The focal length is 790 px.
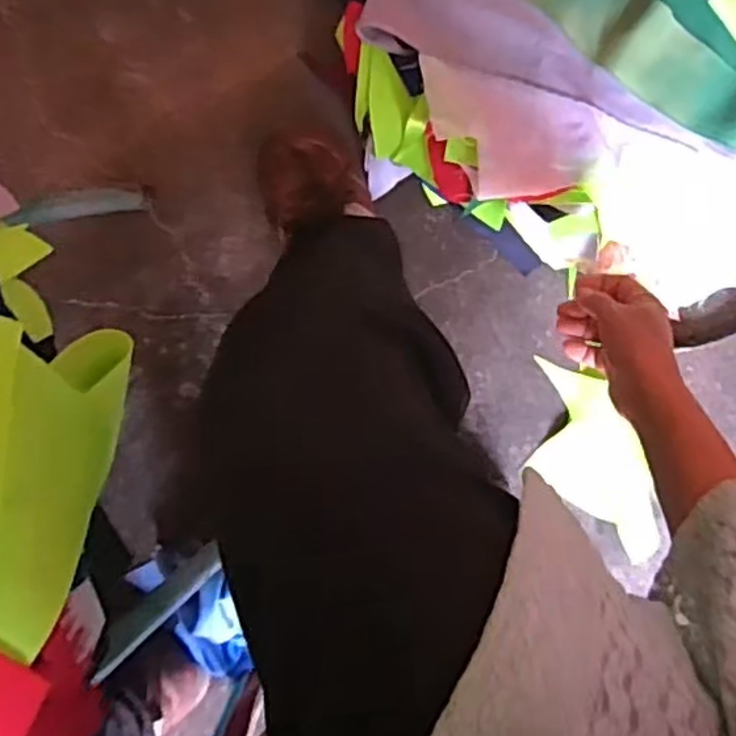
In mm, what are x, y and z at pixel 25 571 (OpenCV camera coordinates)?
(-142, 80, 379)

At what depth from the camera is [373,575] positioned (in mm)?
406

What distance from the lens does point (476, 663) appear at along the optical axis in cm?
35.2

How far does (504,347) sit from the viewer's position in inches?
30.55

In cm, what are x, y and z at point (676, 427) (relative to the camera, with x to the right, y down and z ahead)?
(19.6, 3.5, 49.6)

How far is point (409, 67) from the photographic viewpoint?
67.2 cm

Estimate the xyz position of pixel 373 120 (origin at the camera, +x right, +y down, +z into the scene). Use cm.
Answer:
(0.7, -23.2, 70.7)

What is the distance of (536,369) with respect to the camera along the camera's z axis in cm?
77.0

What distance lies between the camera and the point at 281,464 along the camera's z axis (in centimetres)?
40.2

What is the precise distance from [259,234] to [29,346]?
0.482 m

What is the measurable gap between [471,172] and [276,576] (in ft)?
1.299

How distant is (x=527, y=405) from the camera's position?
2.555 feet

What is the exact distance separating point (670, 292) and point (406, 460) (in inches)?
16.26

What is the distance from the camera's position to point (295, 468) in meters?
0.404

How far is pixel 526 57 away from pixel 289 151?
0.805 feet

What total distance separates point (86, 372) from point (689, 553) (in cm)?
34.0

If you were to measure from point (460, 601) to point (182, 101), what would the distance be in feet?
1.945

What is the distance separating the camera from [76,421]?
413 millimetres
